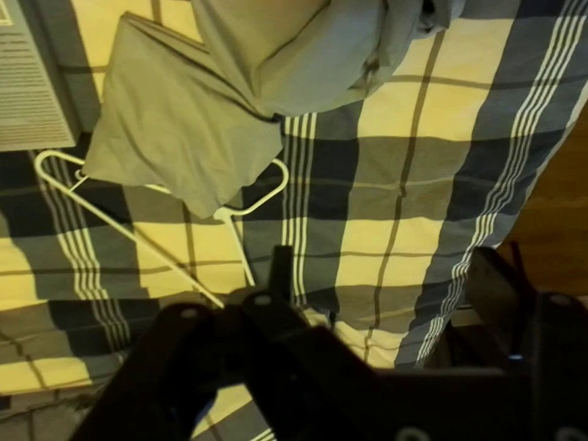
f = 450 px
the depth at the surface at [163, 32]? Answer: Depth: 0.457 m.
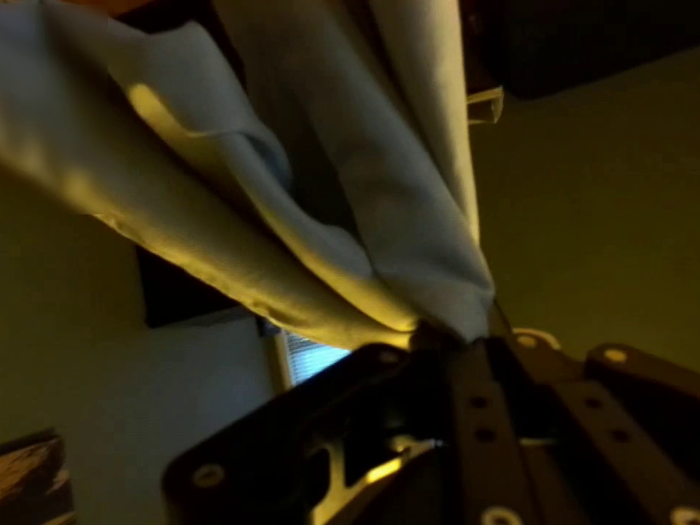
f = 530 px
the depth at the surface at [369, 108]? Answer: Depth: 0.135 m.
